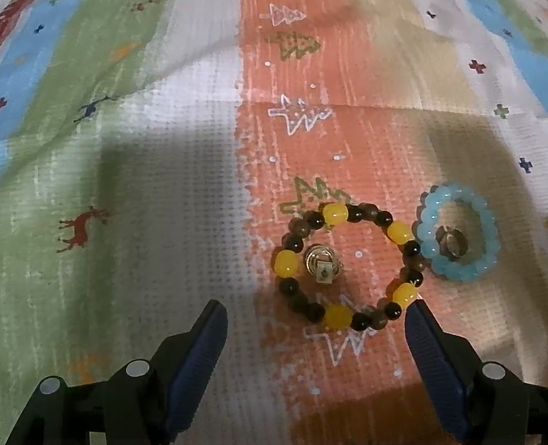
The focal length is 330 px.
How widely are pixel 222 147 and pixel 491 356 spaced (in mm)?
210

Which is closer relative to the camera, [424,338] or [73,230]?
[424,338]

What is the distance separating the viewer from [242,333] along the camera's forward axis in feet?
0.50

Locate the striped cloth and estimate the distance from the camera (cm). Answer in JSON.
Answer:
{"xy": [150, 140], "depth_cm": 19.1}

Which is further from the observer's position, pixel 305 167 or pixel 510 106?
pixel 510 106

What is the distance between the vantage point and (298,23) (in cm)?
25.4

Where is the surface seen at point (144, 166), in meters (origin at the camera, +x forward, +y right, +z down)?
(0.185, -0.079, -0.033)

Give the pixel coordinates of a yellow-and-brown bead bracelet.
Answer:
(347, 268)

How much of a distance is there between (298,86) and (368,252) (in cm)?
12.7

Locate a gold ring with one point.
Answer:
[321, 266]

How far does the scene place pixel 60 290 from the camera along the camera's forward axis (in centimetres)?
15.1

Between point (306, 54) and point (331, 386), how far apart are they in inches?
8.89

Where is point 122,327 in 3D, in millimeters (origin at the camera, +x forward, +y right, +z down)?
(147, -79, 52)

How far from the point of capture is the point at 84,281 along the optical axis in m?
0.15

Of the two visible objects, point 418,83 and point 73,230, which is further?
point 418,83

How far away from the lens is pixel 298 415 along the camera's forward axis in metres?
0.14

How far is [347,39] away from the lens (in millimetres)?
243

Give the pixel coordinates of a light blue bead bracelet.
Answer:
(458, 233)

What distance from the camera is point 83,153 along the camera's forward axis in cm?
17.6

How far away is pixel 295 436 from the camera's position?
0.13 meters

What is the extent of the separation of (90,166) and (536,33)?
63.5 centimetres
